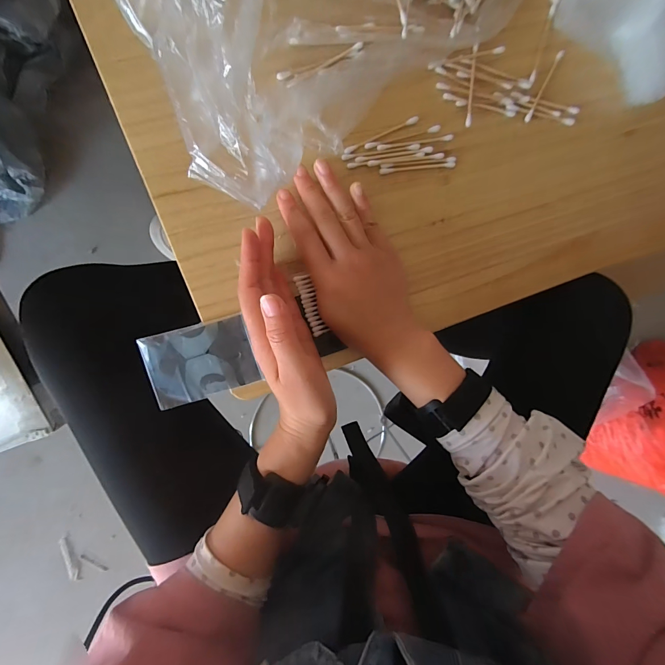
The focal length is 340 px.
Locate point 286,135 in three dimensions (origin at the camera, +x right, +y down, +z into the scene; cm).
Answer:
(-3.6, -15.6, 26.6)

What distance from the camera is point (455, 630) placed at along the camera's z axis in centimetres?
29.1

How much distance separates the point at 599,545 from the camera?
0.739 ft

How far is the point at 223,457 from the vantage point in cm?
38.3

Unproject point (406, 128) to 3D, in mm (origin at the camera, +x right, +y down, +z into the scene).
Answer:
(65, -181, 299)

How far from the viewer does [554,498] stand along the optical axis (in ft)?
0.789

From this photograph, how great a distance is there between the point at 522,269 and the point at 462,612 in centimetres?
32.9

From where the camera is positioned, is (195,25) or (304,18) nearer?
(195,25)

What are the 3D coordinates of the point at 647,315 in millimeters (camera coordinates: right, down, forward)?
(1013, -56, 1083)

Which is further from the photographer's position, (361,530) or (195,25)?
(361,530)

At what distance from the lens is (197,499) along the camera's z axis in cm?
35.8

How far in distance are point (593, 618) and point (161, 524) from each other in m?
0.353

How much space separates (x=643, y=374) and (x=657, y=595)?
0.882 m

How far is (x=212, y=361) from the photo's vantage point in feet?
0.976

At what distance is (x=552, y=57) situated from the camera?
313 mm

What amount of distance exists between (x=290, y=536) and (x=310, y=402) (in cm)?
12.6

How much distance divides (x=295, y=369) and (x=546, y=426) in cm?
20.3

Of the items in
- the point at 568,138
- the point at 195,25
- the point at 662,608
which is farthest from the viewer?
the point at 568,138

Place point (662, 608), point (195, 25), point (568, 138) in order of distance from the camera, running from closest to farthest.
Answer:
point (195, 25) < point (662, 608) < point (568, 138)

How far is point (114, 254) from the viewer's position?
0.748 meters

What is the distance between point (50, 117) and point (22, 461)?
76.2cm

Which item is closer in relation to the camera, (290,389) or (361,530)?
(290,389)

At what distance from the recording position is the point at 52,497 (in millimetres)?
815
